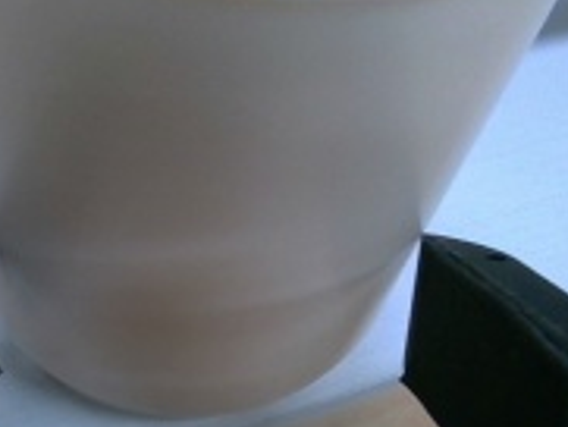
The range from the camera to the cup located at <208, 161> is 7 centimetres.
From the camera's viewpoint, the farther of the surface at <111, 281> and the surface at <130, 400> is the surface at <130, 400>.
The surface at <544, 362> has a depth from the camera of 8 centimetres.
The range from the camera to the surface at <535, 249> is 17 centimetres.
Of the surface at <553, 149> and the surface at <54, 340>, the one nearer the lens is the surface at <54, 340>.
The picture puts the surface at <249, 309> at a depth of 8 centimetres.
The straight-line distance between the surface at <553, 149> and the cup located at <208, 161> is 14 centimetres.
